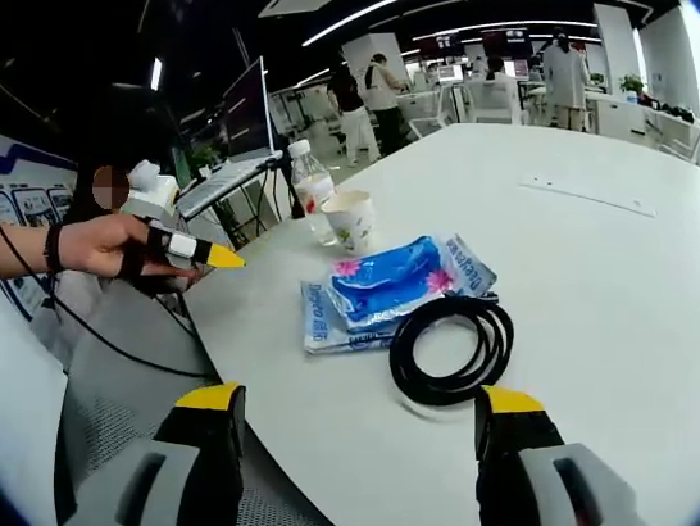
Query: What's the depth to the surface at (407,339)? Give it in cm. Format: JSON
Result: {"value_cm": 23.8}
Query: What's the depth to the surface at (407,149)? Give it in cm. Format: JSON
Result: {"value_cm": 83.7}
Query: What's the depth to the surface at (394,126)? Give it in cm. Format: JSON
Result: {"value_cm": 300.3}
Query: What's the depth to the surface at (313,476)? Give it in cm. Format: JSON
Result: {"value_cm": 16.8}
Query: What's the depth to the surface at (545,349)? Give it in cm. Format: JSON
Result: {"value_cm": 19.0}
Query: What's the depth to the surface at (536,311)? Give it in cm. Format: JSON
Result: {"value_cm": 22.6}
